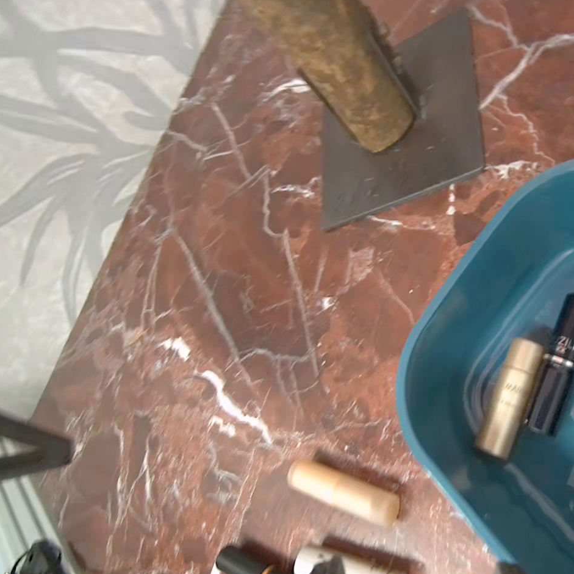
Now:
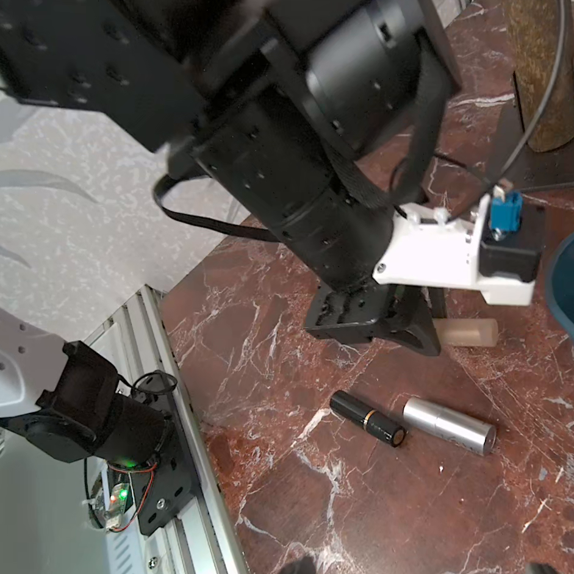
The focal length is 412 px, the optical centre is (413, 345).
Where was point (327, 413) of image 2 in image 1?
[222, 572]
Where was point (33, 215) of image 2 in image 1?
out of view
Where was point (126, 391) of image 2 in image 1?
out of view
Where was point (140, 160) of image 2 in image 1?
out of view
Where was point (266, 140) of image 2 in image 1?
moved
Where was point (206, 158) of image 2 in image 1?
moved
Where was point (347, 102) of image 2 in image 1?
out of view
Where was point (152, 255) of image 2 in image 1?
out of view
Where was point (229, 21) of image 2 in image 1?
out of view
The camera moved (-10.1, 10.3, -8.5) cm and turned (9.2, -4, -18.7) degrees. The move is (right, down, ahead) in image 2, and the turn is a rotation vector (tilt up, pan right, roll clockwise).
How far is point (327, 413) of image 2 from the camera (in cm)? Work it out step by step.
Same point in image 1: (222, 572)
Lens distortion: small, but non-square pixels can throw off triangulation
Depth: about 40.2 cm
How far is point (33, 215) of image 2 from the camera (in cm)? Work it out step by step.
Same point in image 1: out of view, so can't triangulate
Depth: about 56.3 cm
